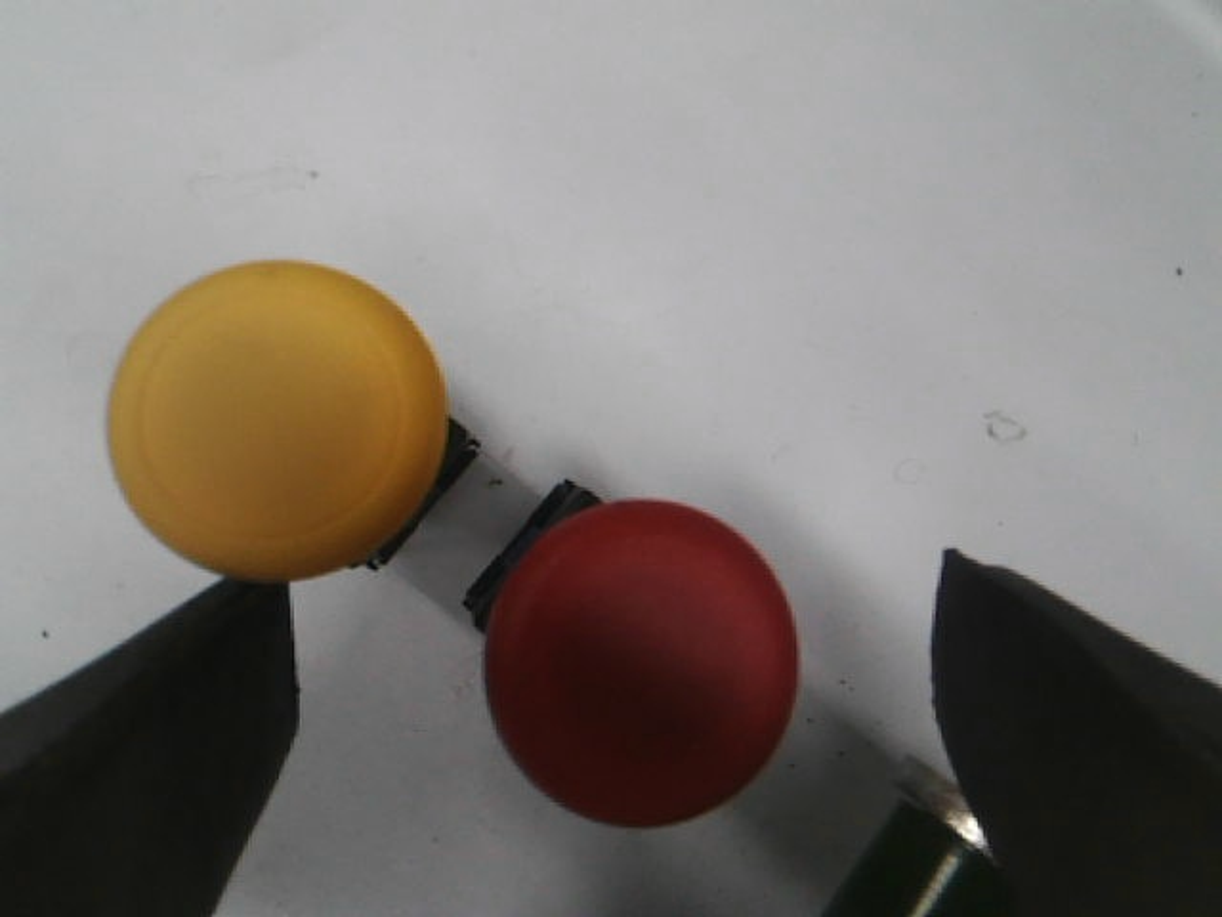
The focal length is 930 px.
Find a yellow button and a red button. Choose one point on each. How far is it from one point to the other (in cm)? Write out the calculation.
Yellow button: pixel (279, 419), depth: about 10.9 cm
Red button: pixel (642, 661), depth: about 11.1 cm
Offset across the image: about 5.1 cm
Depth offset = 11.1 - 10.9 = 0.2 cm
Straight-line distance = sqrt(offset across the image^2 + depth offset^2) = sqrt(5.1^2 + 0.2^2) = 5.1 cm
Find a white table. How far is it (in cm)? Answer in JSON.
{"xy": [764, 230], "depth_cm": 19.9}
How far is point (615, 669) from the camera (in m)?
0.111
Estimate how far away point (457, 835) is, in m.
0.178
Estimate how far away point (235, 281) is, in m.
0.111
